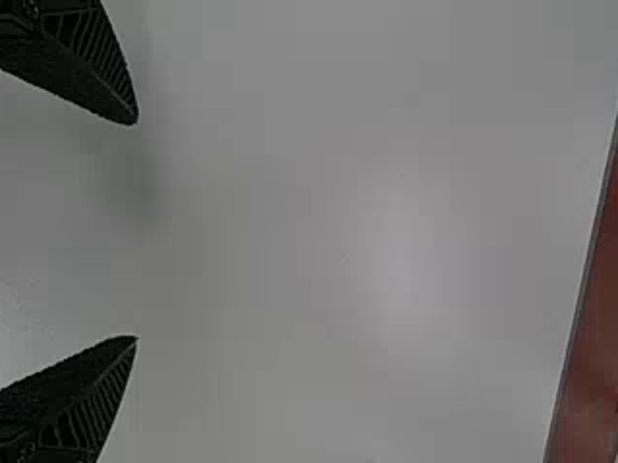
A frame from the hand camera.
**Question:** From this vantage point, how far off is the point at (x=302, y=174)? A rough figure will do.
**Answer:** 10 inches

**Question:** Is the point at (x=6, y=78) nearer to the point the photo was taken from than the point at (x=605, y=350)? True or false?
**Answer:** true

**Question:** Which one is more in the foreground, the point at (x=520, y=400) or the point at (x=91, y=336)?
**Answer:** the point at (x=91, y=336)

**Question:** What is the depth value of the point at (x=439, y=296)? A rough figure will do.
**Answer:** 13 inches

